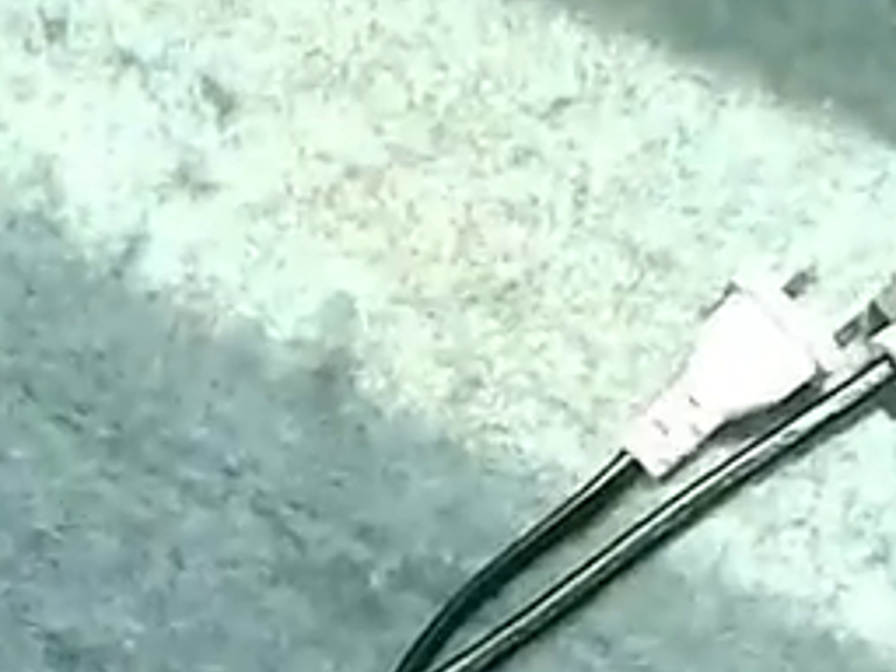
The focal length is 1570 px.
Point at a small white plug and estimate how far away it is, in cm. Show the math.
Pixel: (757, 355)
Opposite edges: (643, 468), (799, 312)
Span in the image = √((799 - 643)² + (468 - 312)²) = 221 px
Physical span ≈ 3.8 cm
Depth = focal length × physical span / span in the image = 1570 × 3.8 / 221 = 27.0 cm
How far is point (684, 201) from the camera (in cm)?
29.0
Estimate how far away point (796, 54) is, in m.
0.296
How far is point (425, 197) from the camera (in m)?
0.292
